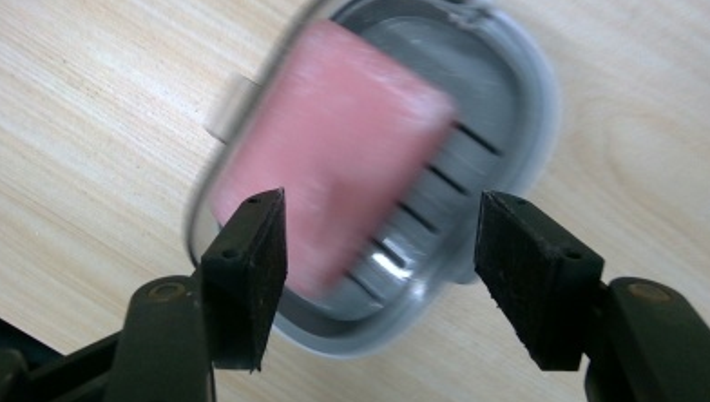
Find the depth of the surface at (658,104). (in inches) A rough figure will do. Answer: 6
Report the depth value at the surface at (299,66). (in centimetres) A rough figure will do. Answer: 14
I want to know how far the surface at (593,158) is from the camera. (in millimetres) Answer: 170
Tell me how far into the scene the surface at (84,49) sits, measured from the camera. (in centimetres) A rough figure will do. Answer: 18
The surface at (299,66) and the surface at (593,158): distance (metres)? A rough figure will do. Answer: 0.13
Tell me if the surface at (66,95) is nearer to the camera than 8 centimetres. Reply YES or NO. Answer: NO
